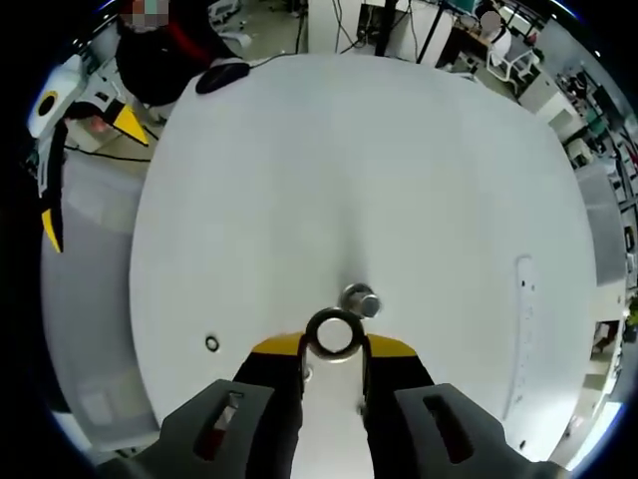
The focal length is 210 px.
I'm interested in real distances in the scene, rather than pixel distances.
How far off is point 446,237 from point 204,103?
1.405ft

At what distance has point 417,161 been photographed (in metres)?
0.244

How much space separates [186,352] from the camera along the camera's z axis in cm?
18.5

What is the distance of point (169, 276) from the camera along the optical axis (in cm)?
20.4

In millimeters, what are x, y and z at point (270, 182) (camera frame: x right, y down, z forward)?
(-64, -71, 231)

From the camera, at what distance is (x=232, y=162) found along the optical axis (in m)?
0.237

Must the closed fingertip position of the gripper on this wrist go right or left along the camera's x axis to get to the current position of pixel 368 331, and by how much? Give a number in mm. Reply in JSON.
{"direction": "right", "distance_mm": 39}

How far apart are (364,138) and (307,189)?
0.346 ft

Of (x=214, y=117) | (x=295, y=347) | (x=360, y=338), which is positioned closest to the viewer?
(x=295, y=347)

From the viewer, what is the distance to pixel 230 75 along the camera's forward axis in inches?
10.34

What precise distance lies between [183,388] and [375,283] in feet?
0.889

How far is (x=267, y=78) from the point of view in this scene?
0.908ft

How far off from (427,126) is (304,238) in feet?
0.823

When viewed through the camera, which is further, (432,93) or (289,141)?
(432,93)

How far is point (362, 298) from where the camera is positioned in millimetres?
145

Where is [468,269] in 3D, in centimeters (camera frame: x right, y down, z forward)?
(17.3, 3.2, 21.6)

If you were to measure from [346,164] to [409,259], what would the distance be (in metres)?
0.132

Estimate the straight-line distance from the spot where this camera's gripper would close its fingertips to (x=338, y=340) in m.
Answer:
0.080

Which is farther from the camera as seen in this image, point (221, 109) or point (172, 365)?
point (221, 109)

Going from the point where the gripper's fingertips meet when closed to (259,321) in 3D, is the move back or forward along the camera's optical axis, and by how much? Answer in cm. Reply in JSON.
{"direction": "forward", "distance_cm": 7.3}

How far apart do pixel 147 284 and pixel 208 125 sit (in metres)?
0.247

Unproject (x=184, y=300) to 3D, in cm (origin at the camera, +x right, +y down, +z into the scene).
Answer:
(-16.3, 6.6, 19.9)

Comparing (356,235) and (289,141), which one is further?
(289,141)

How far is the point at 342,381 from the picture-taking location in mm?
187

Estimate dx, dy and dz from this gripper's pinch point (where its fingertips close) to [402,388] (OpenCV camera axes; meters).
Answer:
(0.023, -0.009, -0.065)

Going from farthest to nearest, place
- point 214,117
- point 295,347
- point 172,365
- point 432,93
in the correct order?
1. point 432,93
2. point 214,117
3. point 172,365
4. point 295,347

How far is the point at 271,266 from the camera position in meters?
0.211
